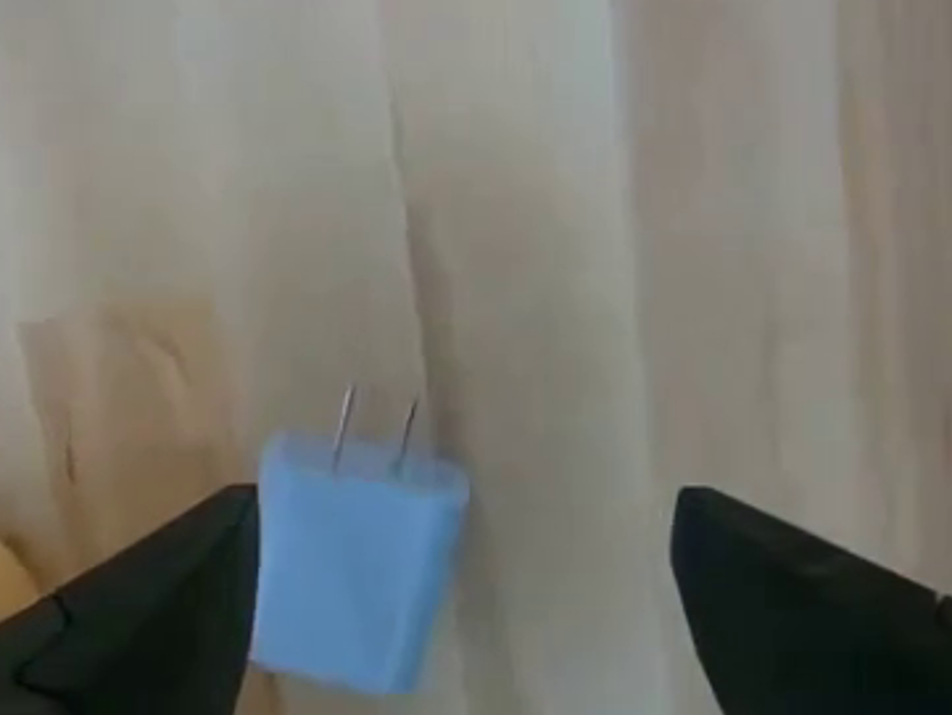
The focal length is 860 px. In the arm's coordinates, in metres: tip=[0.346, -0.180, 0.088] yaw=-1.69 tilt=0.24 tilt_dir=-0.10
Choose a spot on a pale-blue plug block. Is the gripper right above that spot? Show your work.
Pale-blue plug block: at (362, 563)
Spot straight below the gripper: (442, 423)
Error right in the image ≈ -0.016 m
Error up in the image ≈ -0.024 m
Image right, in the arm's axes = (cos(yaw), sin(yaw)) = (cos(-1.69), sin(-1.69)) = (-0.119, -0.993)
Image up, in the arm's axes = (-sin(yaw), cos(yaw)) = (0.993, -0.119)
Move = error right × image right + error up × image up = -0.016 × (-0.119, -0.993) + (-0.024) × (0.993, -0.119) = (-0.022, 0.019) m
Target = tip + move = (0.346, -0.180) + (-0.022, 0.019) = (0.324, -0.161) m
Distance to move = √((-0.022)² + 0.019²) = 0.029 m
Lined up (within 0.02 m)? 0.029 ≥ 0.02, so no
